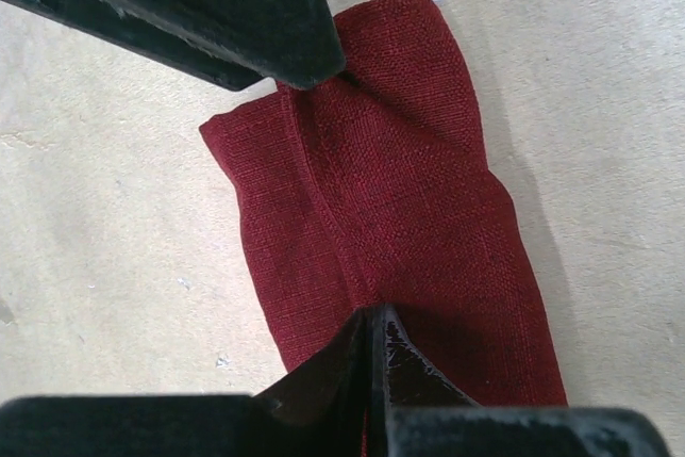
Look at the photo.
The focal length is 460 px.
### Along the gripper's axis, how far is the cloth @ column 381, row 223 ahead of the jaws?
0.6 in

### Q: lateral offset of the cloth from the end effector's fingertips.
0.1 in to the right

